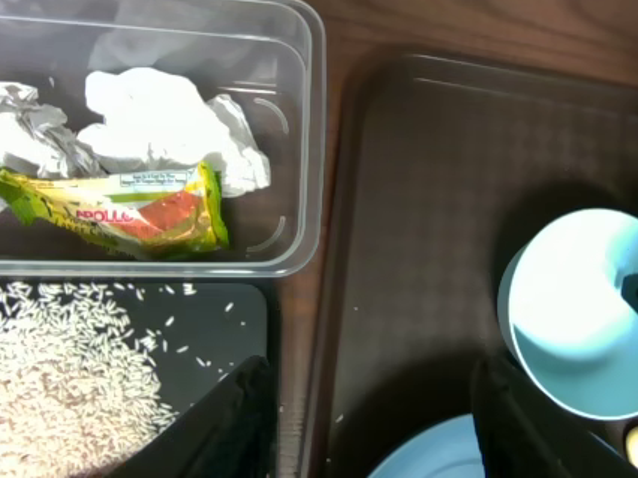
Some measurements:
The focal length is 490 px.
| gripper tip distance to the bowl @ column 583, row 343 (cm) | 27.3 |
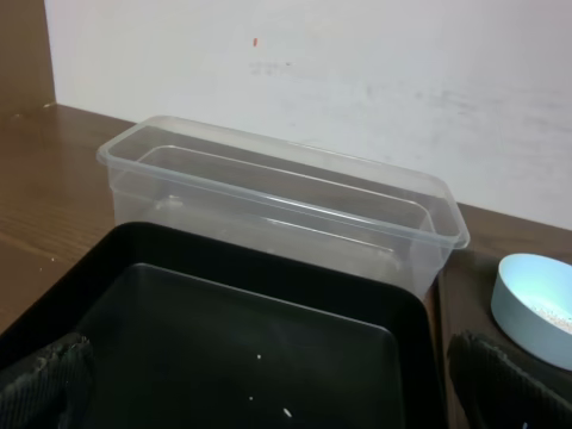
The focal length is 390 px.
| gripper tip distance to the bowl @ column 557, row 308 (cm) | 41.7 |
